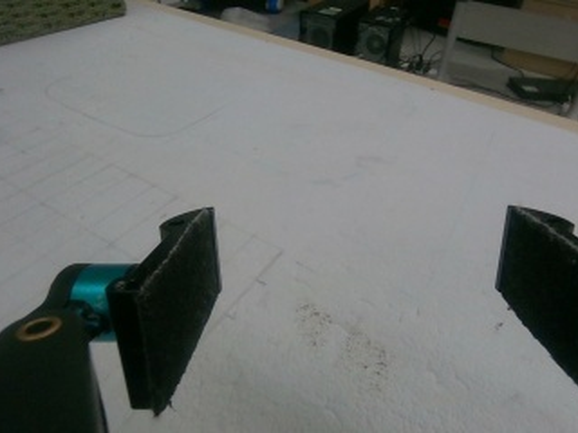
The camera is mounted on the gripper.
Of the surface at (121, 125) and the surface at (423, 365), which has the smaller depth?
a) the surface at (121, 125) b) the surface at (423, 365)
Answer:
b
I want to know how far the surface at (423, 365) is from the surface at (253, 36).
a) 9.6 cm b) 20.1 cm c) 42.0 cm
Answer:
c
Between the surface at (253, 36) and the surface at (387, 262), what's closest to the camera?
a) the surface at (387, 262) b) the surface at (253, 36)
Answer:
a
Could you check if the surface at (268, 107) is closer to the camera than 20 cm?
a) No b) Yes
Answer:
a
From where this photo was taken, how far away is the surface at (533, 94)?
a) 41.9 cm b) 188.3 cm c) 88.8 cm
Answer:
b
Could you estimate how far the surface at (152, 91) is from the camera?
a) 35.2 cm b) 82.0 cm c) 53.7 cm d) 125.1 cm
Answer:
a
Tell me how far it is between the surface at (533, 94) and the surface at (387, 262).
a) 111.4 cm b) 214.7 cm
Answer:
b
Measure the surface at (268, 107) to the surface at (152, 91), straight line.
a) 21.7 cm b) 10.4 cm c) 45.1 cm d) 93.7 cm
Answer:
b
